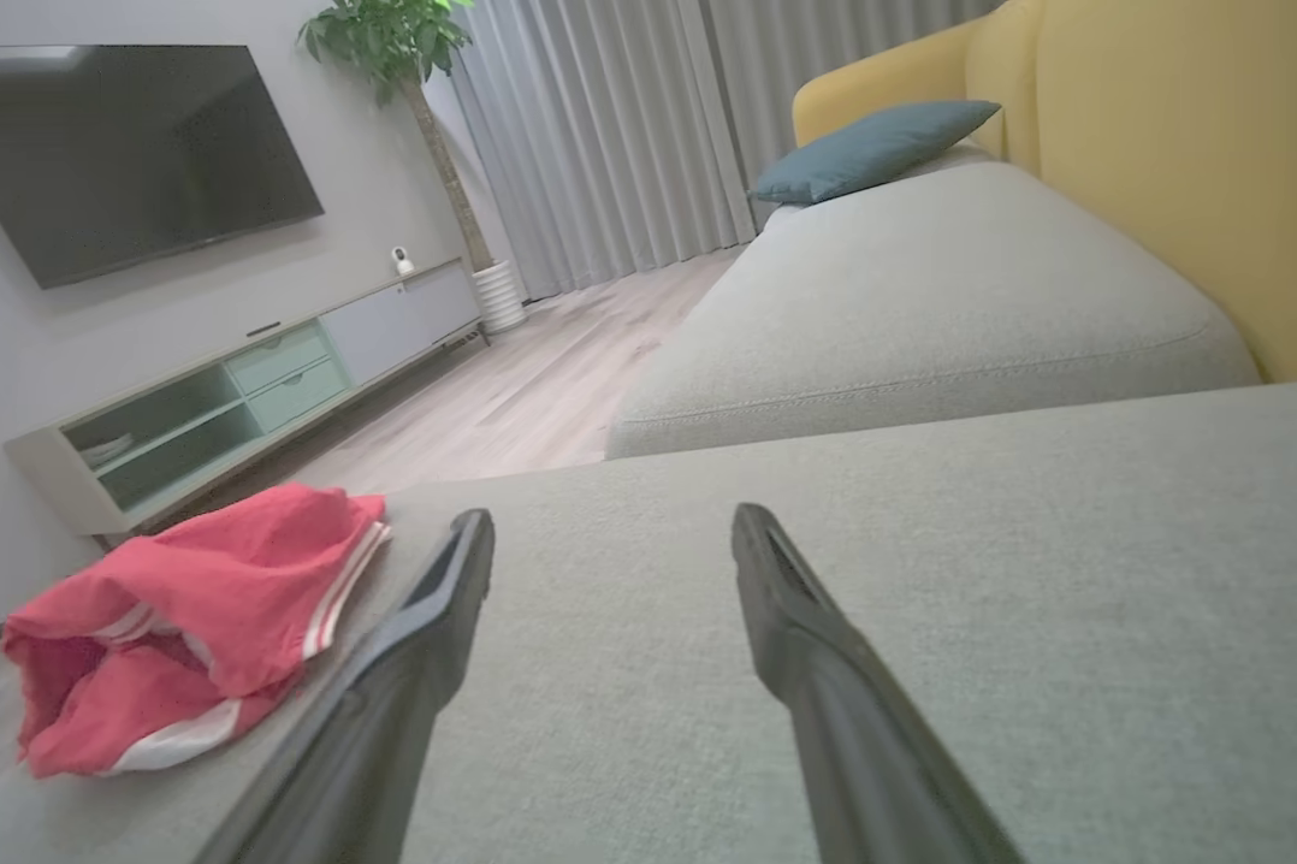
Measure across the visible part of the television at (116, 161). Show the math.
Physical size ≈ 76.0 cm
Opposite edges: (85, 46), (144, 260)
Size in the image = sqrt((144 - 85)^2 + (260 - 46)^2) = 222 px
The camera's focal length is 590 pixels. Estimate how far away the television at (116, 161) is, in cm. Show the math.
Depth = focal length * physical size / size in the image = 590 * 76.0 / 222 = 202.0 cm
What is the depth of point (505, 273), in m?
3.468
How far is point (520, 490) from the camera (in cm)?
46.7
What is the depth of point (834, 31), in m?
2.886
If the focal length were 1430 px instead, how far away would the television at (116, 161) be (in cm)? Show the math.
Depth = focal length * physical size / size in the image = 1430 * 76.0 / 222 = 489.5 cm
